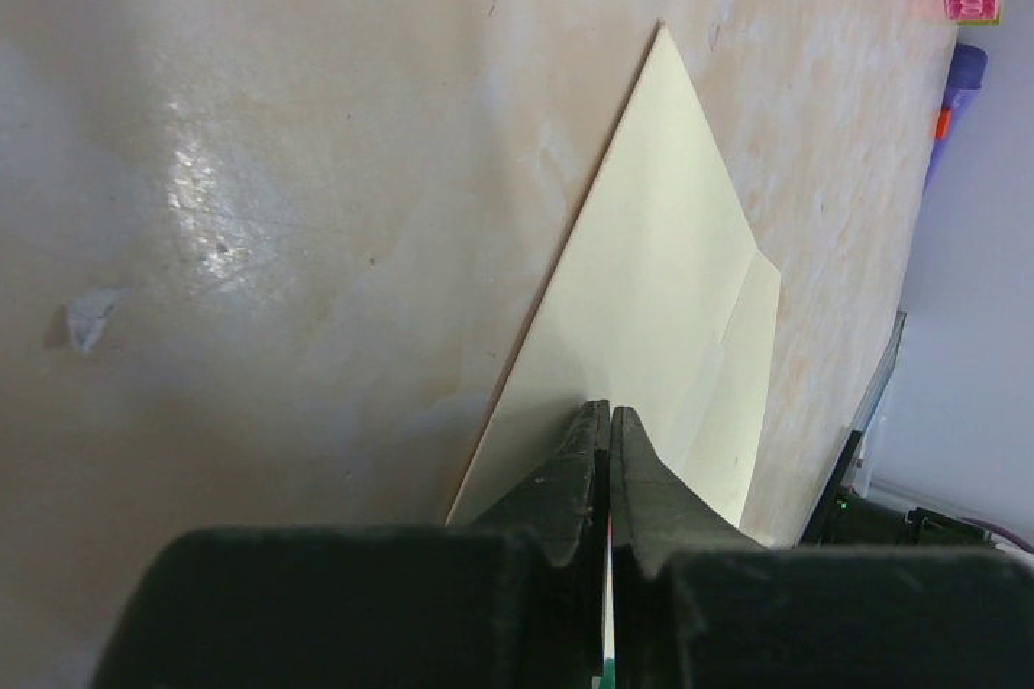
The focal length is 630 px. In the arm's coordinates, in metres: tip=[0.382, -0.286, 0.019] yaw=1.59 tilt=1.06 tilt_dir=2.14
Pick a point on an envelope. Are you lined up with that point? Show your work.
Envelope: pixel (663, 313)
Going straight down, the gripper lands at: (585, 416)
Error right in the image ≈ 0.036 m
Error up in the image ≈ 0.015 m
Image right, in the arm's axes = (cos(yaw), sin(yaw)) = (cos(1.59), sin(1.59)) = (-0.019, 1.000)
Image up, in the arm's axes = (-sin(yaw), cos(yaw)) = (-1.000, -0.019)
Move = error right × image right + error up × image up = 0.036 × (-0.019, 1.000) + 0.015 × (-1.000, -0.019) = (-0.016, 0.036) m
Goal = tip + move = (0.382, -0.286) + (-0.016, 0.036) = (0.366, -0.250) m
Distance to move = √((-0.016)² + 0.036²) = 0.039 m
Lined up (within 0.02 m)? 0.039 ≥ 0.02, so no
